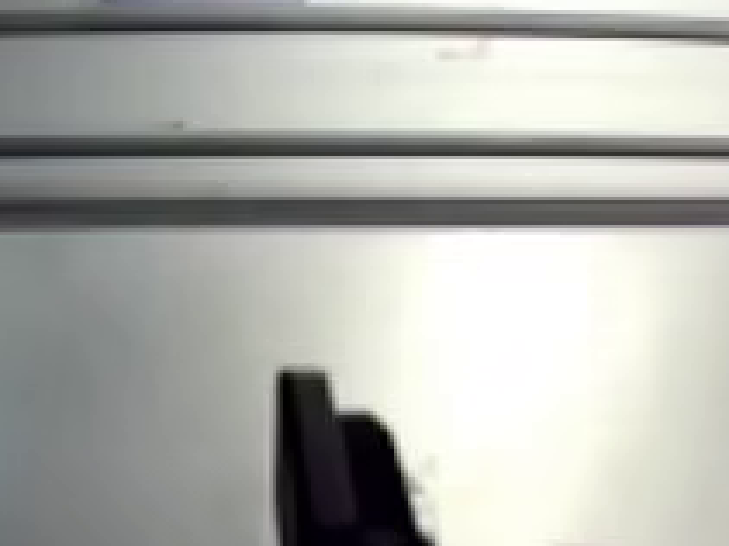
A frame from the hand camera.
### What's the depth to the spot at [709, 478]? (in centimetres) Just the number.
59.6

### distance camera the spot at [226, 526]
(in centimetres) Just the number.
57.0

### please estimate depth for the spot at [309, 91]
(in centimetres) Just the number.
51.5

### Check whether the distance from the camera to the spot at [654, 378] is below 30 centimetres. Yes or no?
No.

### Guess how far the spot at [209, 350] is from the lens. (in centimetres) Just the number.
53.9

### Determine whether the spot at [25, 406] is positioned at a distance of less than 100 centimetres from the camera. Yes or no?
Yes.

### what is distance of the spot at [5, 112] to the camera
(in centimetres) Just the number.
50.2

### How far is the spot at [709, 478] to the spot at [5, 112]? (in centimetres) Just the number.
35.3

